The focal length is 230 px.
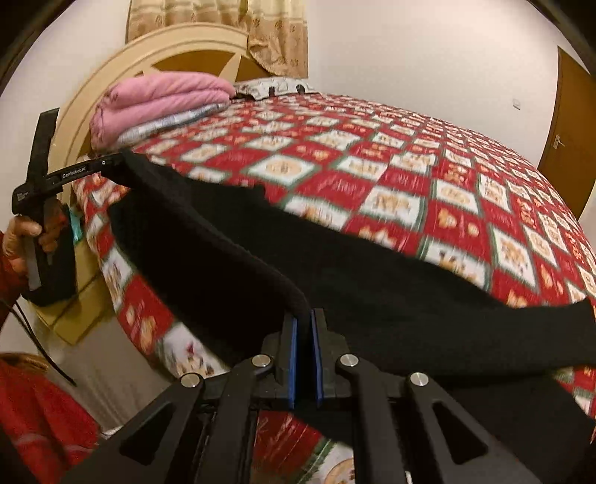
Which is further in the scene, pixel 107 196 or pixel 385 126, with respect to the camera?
pixel 385 126

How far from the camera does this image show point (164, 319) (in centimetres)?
18.2

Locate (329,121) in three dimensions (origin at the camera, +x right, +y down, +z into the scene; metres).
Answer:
(0.085, -0.394, 0.582)

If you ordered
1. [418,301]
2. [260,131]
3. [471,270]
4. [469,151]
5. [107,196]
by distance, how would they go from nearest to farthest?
[418,301]
[471,270]
[107,196]
[260,131]
[469,151]

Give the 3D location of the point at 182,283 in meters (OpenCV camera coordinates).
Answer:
(-0.109, 0.025, 0.191)

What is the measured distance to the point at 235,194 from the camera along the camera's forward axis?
250 mm

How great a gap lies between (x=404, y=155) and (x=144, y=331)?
1.806 feet

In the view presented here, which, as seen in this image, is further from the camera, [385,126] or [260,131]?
[385,126]

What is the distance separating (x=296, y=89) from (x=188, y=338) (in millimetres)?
1446

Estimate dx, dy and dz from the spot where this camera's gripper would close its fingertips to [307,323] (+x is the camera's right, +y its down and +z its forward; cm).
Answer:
(0.2, -0.7, -3.3)

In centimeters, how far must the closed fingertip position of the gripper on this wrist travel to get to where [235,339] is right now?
5.9

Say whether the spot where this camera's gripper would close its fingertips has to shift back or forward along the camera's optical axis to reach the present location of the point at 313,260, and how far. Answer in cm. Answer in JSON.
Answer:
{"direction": "forward", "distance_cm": 6.0}

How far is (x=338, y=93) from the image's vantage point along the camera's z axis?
1.88m

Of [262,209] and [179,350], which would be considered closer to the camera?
[179,350]

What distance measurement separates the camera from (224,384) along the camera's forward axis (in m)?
0.06

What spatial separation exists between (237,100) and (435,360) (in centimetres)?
129.0

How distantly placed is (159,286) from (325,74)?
2497 mm

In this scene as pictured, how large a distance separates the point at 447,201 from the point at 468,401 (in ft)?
0.92

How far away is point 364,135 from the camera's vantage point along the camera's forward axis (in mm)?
507

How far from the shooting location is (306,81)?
1.63 meters

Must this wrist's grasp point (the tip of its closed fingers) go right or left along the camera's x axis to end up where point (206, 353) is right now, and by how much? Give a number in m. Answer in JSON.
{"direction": "left", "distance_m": 0.075}

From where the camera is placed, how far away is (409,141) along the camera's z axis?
1.711ft

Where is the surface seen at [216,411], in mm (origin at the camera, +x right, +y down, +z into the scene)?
(-23, 42, 48)

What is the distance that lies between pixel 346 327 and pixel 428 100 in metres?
2.36

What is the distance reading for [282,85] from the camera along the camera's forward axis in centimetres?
104.1

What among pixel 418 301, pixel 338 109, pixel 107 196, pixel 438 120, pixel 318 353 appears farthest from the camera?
pixel 438 120

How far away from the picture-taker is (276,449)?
0.12m
